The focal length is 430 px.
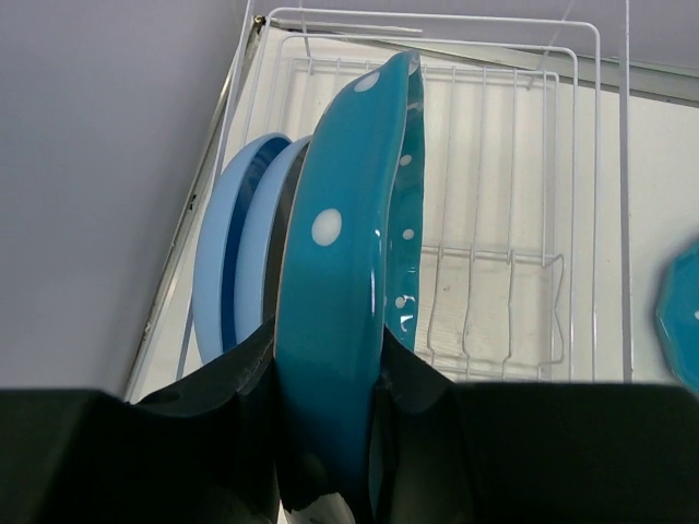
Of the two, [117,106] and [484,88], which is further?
[484,88]

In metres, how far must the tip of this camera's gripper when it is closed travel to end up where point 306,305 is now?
0.06

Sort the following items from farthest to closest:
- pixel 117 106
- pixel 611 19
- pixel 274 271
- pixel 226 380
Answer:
1. pixel 611 19
2. pixel 117 106
3. pixel 274 271
4. pixel 226 380

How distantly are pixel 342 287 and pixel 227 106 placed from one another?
0.43 metres

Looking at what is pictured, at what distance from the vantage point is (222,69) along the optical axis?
1.642 ft

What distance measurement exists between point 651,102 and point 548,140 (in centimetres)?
11.4

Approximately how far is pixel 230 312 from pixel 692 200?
1.467ft

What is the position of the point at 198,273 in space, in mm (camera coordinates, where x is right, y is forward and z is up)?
(-77, 225, -2)

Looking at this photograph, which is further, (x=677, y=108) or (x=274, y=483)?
(x=677, y=108)

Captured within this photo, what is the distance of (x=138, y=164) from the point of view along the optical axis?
1.292 ft

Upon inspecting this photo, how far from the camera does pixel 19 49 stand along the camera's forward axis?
260mm

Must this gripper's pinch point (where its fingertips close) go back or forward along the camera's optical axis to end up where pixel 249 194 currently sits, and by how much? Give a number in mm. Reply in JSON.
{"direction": "forward", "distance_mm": 83}

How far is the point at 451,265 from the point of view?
1.353 feet

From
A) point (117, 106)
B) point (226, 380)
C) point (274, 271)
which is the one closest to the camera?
point (226, 380)

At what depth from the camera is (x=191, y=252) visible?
0.44 metres

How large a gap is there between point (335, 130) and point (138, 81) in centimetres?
34.8

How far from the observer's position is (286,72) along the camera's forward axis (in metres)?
0.47

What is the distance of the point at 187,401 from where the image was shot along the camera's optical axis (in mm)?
71

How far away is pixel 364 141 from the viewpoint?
96 mm

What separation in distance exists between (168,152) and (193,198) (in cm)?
5.3

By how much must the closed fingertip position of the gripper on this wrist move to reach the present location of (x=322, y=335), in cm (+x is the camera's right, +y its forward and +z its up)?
(0.1, -6.1, 0.3)

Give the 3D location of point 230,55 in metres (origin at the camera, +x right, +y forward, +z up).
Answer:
(-0.138, 0.512, 0.258)

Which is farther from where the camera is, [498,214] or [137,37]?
[498,214]

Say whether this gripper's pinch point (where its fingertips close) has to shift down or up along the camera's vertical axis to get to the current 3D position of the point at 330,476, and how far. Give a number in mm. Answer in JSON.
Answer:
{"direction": "down", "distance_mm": 27}

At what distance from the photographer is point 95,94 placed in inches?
12.83

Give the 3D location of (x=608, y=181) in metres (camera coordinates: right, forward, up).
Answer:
(0.262, 0.420, 0.087)

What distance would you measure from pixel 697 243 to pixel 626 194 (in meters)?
0.07
